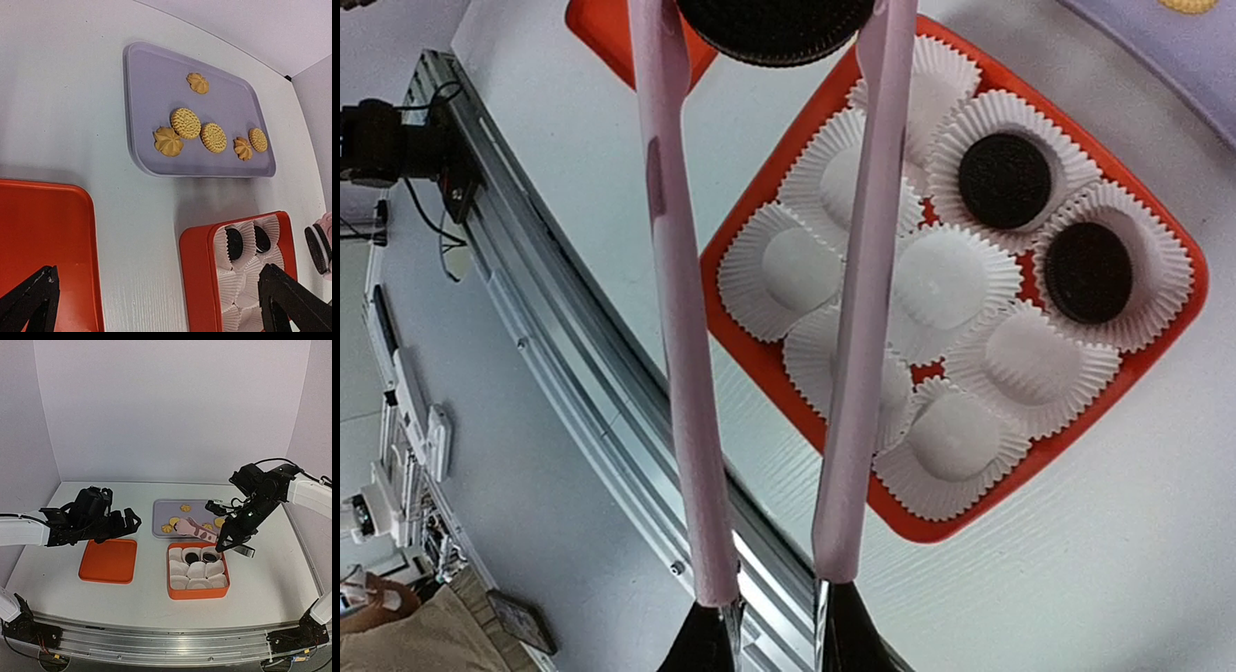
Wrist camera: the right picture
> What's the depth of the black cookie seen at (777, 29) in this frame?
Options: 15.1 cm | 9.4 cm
9.4 cm
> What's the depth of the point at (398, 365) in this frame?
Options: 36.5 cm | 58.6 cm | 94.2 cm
58.6 cm
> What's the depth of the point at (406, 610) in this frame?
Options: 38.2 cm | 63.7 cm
63.7 cm
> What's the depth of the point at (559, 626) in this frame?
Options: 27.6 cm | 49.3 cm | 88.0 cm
49.3 cm
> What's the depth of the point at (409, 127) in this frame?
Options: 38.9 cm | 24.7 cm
38.9 cm
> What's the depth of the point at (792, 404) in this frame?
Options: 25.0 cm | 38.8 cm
25.0 cm
